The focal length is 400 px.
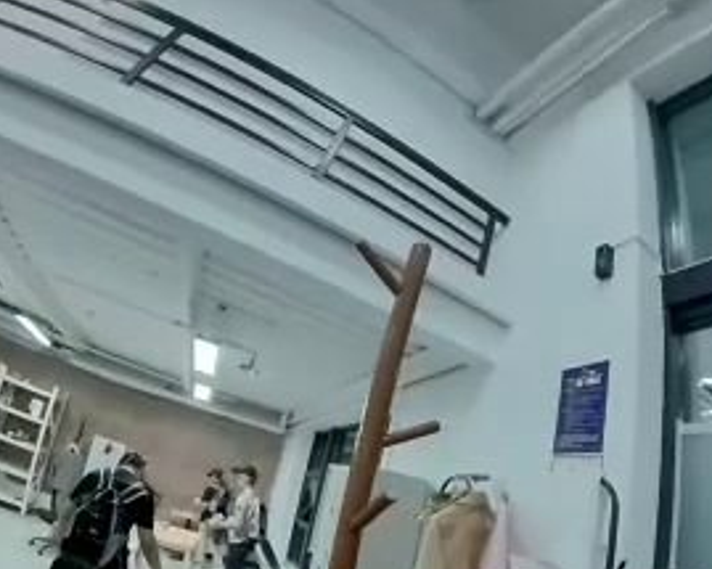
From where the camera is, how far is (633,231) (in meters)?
1.844

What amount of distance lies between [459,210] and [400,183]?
1.609 ft

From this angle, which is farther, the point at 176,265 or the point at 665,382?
the point at 176,265

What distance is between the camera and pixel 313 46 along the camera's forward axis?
3236mm

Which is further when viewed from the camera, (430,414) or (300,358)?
(300,358)

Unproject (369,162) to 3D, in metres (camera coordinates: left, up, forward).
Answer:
(-0.071, 0.861, 2.952)

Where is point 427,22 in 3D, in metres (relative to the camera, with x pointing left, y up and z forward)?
(-0.497, 2.428, 3.547)

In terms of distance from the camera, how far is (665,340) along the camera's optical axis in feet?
5.268

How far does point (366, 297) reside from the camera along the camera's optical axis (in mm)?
2310

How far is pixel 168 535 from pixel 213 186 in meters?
3.912

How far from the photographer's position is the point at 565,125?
3.087 metres

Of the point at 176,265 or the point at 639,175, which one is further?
the point at 176,265

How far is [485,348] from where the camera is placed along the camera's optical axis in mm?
2491

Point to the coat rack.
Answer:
(371, 430)

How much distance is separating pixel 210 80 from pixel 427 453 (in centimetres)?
293.7

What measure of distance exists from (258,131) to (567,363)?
233.7cm

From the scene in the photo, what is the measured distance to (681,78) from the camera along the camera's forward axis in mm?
2387

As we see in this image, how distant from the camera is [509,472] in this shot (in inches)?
72.94
